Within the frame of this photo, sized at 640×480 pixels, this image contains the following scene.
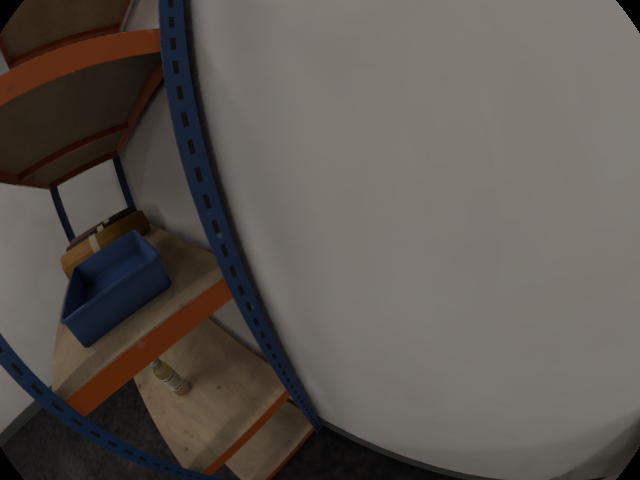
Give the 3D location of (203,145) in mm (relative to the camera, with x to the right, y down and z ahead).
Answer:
(-152, -123, 256)

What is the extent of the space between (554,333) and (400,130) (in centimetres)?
22.1

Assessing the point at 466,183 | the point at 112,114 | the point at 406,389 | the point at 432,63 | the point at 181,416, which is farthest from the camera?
the point at 181,416

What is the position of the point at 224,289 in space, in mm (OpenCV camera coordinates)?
(-146, 76, 325)

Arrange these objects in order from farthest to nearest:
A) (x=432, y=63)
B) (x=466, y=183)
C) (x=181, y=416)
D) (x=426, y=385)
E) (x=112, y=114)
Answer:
(x=181, y=416) → (x=112, y=114) → (x=426, y=385) → (x=466, y=183) → (x=432, y=63)

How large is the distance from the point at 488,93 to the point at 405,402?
0.419 meters

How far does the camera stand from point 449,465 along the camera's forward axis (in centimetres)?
37.4

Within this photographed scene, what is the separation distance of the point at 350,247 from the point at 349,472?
0.923 m

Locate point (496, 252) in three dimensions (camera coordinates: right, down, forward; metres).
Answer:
(0.128, 0.009, 0.132)

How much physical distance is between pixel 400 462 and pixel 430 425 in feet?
1.790

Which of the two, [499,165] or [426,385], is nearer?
[499,165]

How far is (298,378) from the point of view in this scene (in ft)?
1.765

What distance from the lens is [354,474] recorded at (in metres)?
0.526

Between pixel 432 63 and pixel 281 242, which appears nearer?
pixel 432 63

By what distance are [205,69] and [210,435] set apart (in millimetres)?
725

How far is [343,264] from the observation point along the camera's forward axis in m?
0.230

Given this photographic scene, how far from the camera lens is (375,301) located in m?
0.229

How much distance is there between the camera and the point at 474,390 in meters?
0.200

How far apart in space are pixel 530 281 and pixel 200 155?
1.215 feet

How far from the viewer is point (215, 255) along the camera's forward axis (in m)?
0.302

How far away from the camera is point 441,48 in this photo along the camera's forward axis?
0.299 feet

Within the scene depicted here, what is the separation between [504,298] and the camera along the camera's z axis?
140 mm

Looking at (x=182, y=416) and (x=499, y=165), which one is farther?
(x=182, y=416)
